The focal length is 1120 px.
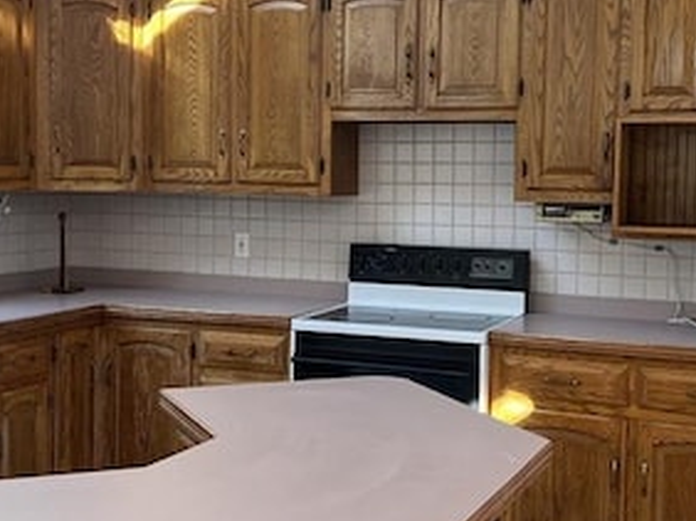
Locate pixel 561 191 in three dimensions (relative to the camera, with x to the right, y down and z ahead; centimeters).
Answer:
(78, -25, 407)

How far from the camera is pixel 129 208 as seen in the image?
5.26 meters

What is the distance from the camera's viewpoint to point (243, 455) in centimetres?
225

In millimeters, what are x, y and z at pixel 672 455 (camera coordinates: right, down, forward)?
(1087, 652, 3728)

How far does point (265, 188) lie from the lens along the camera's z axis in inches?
180

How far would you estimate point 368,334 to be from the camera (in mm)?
4108

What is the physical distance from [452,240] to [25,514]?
2.93 m

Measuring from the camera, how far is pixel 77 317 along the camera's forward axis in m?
4.51

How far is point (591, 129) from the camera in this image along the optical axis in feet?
13.1

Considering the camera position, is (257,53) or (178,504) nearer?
(178,504)

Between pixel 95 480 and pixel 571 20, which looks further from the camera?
pixel 571 20

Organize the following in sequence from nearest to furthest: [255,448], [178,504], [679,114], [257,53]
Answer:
[178,504]
[255,448]
[679,114]
[257,53]

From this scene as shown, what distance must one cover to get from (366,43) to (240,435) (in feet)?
7.59

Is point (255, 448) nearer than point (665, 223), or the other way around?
point (255, 448)

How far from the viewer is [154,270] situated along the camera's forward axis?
5217 millimetres

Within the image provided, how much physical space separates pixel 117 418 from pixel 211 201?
1.07m

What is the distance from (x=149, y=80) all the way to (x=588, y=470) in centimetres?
240

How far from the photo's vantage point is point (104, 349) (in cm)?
464

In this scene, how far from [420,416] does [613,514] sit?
1.51 m

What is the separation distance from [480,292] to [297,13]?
1334 mm

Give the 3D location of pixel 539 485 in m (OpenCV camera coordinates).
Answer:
(0.67, 0.79, 3.93)

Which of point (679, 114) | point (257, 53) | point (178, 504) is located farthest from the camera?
point (257, 53)

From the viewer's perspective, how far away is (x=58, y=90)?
4647mm
